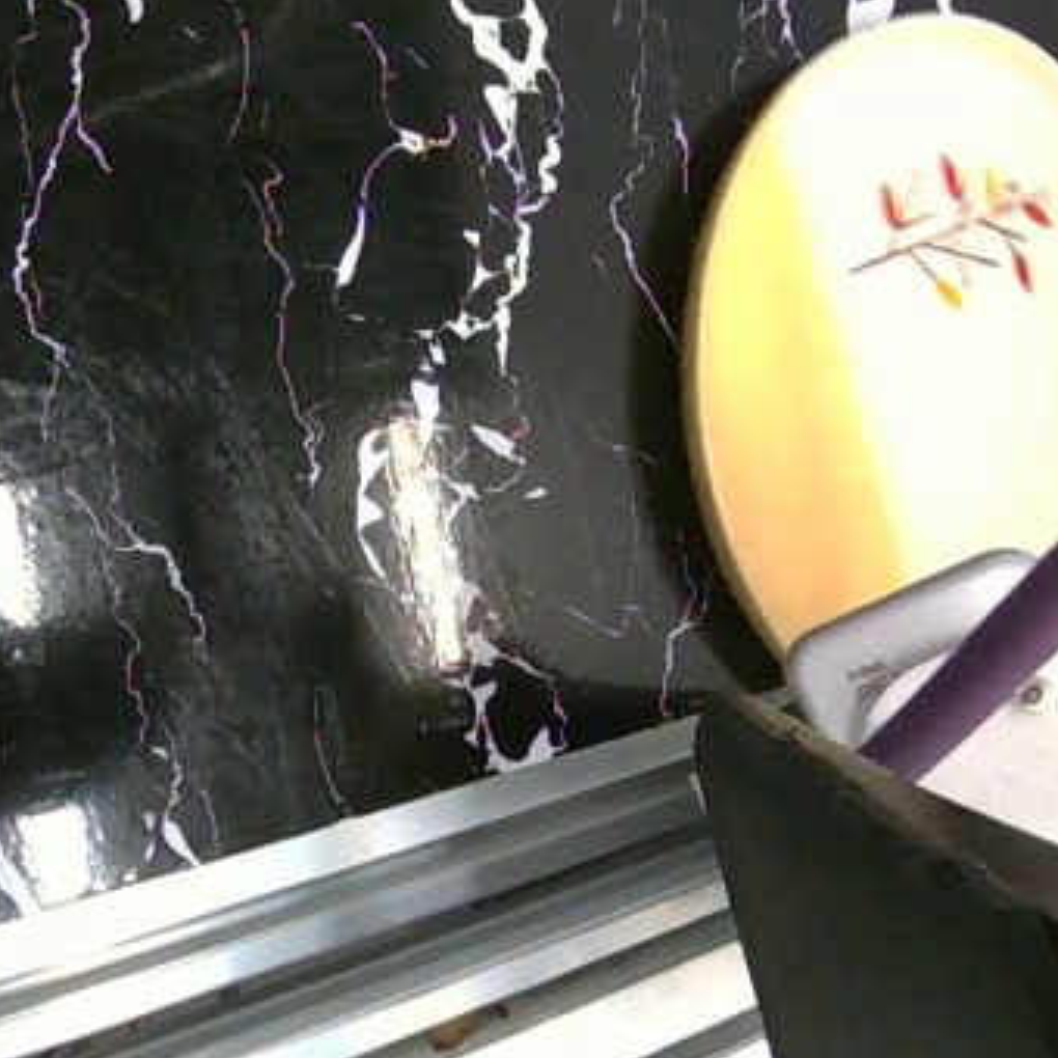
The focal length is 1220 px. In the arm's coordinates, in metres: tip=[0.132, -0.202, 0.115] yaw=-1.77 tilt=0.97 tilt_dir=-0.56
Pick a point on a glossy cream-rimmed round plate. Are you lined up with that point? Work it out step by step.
Glossy cream-rimmed round plate: pixel (935, 350)
Spot straight below the gripper: (110, 675)
Gap right in the image: about 0.235 m
Gap up in the image: about 0.089 m
Image right, in the arm's axes = (cos(yaw), sin(yaw)) = (cos(-1.77), sin(-1.77)) = (-0.198, -0.980)
Image up, in the arm's axes = (-sin(yaw), cos(yaw)) = (0.980, -0.198)
Move = gap right * image right + gap up * image up = 0.235 * (-0.198, -0.980) + 0.089 * (0.980, -0.198) = (0.041, -0.248) m
New position = tip + move = (0.132, -0.202) + (0.041, -0.248) = (0.173, -0.450) m
Length of the move = sqrt(0.041^2 + (-0.248)^2) = 0.251 m
Lined up (within 0.02 m)? 0.251 >= 0.02, so no
